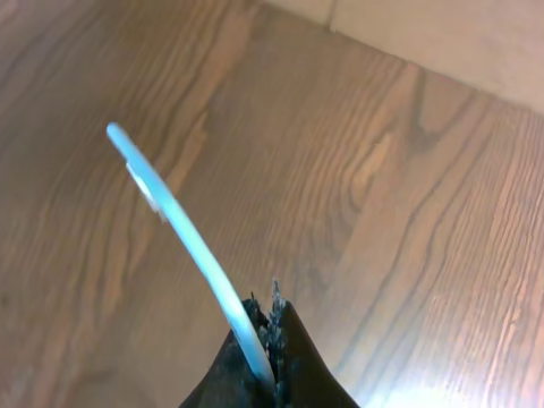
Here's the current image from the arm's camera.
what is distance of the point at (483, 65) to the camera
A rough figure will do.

roughly 0.39 m

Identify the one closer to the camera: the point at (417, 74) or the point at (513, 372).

the point at (513, 372)

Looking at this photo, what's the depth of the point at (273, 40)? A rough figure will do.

roughly 0.43 m

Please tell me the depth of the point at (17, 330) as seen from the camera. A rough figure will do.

roughly 0.34 m

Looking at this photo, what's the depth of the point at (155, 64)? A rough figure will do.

roughly 0.42 m

